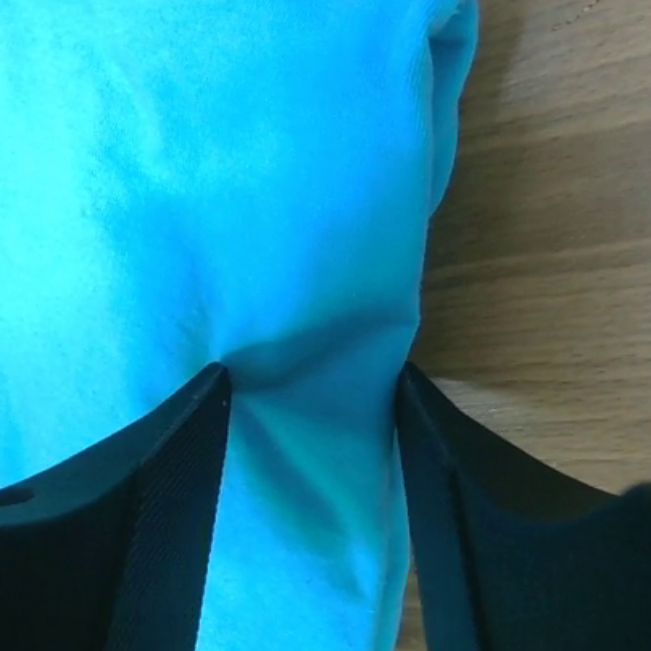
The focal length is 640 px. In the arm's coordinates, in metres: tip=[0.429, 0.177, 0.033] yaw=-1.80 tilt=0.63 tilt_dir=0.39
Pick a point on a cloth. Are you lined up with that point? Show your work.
Cloth: pixel (134, 145)
Where the gripper would land if it went straight down: (309, 377)
Offset right in the picture ~ -0.039 m
Offset up in the picture ~ 0.053 m
Picture right, in the arm's axes = (cos(yaw), sin(yaw)) = (cos(-1.80), sin(-1.80)) = (-0.227, -0.974)
Picture up, in the arm's axes = (-sin(yaw), cos(yaw)) = (0.974, -0.227)
Move = offset right * picture right + offset up * picture up = -0.039 * (-0.227, -0.974) + 0.053 * (0.974, -0.227) = (0.060, 0.026) m
Goal = tip + move = (0.429, 0.177) + (0.060, 0.026) = (0.489, 0.203) m
Length of the move = sqrt(0.060**2 + 0.026**2) = 0.065 m
Lined up (within 0.02 m)? 0.065 >= 0.02, so no
